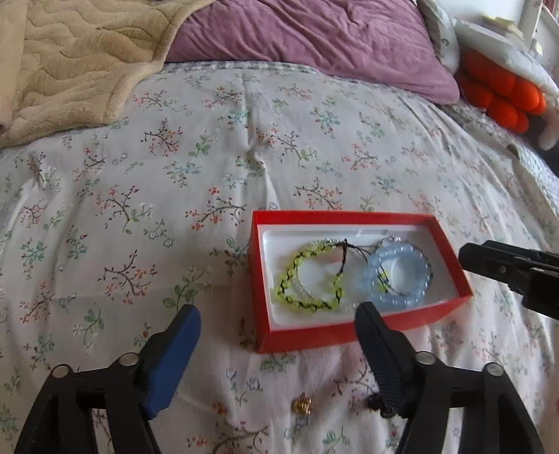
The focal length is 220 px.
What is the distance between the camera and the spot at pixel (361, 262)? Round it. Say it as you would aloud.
twenty centimetres
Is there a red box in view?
yes
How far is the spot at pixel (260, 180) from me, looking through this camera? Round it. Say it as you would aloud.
twenty-eight centimetres
